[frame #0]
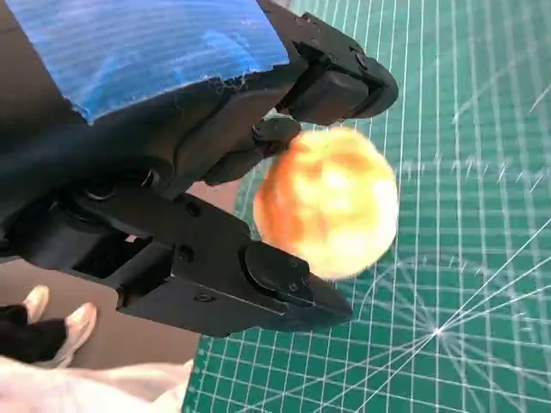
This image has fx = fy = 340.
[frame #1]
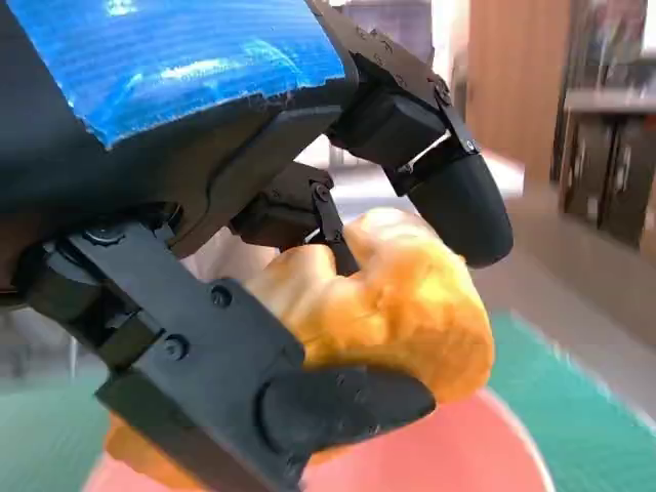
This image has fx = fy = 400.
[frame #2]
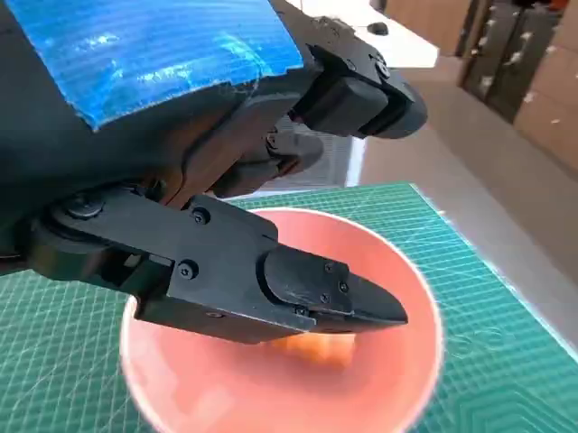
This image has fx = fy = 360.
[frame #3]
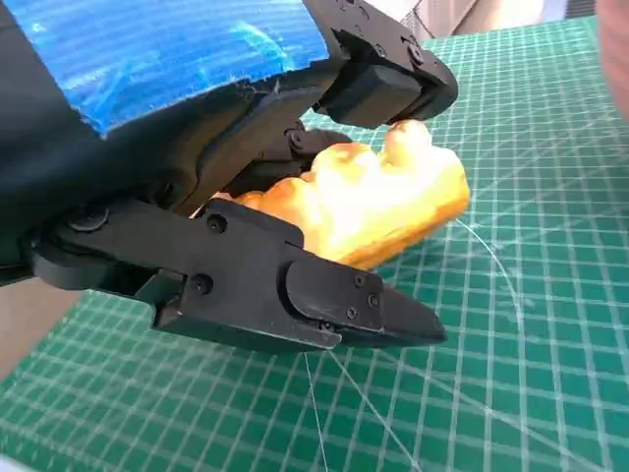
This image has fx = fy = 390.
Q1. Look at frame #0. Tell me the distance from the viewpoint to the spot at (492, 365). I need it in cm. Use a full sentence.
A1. The spot at (492, 365) appears at a camera distance of 14 centimetres.

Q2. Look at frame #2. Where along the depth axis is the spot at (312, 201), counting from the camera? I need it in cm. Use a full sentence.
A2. Along the camera's viewing axis, the spot at (312, 201) is 48 centimetres out.

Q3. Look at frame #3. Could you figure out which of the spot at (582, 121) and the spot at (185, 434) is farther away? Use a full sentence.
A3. Out of the spot at (582, 121) and the spot at (185, 434), the one further from the camera is the spot at (582, 121).

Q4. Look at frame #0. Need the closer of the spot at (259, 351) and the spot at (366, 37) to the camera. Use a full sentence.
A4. In the depth comparison of the spot at (259, 351) and the spot at (366, 37), the closer one is the spot at (259, 351).

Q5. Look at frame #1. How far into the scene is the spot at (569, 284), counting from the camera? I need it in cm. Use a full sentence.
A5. The spot at (569, 284) appears at a camera distance of 208 centimetres.

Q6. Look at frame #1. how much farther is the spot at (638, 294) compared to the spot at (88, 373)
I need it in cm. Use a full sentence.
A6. The depth gap between the spot at (88, 373) and the farther spot at (638, 294) is 151 centimetres.

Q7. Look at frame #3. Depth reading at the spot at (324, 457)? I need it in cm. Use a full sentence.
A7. The spot at (324, 457) has a depth from the camera of 12 centimetres.

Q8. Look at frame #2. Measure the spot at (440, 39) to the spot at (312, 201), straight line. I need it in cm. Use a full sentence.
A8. The Euclidean distance from the spot at (440, 39) to the spot at (312, 201) measures 315 centimetres.

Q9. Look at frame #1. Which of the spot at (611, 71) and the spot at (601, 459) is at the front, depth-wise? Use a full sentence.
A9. In the depth comparison of the spot at (611, 71) and the spot at (601, 459), the closer one is the spot at (601, 459).

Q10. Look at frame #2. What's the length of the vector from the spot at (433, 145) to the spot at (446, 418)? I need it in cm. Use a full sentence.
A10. The 3D distance between the spot at (433, 145) and the spot at (446, 418) comes to 224 centimetres.

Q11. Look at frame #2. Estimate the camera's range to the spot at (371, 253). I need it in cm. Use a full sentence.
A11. Looking through the camera, the spot at (371, 253) is about 26 centimetres away.

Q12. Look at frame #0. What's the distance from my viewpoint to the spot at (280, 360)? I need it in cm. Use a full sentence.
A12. The photo places the spot at (280, 360) at a depth of 18 centimetres.

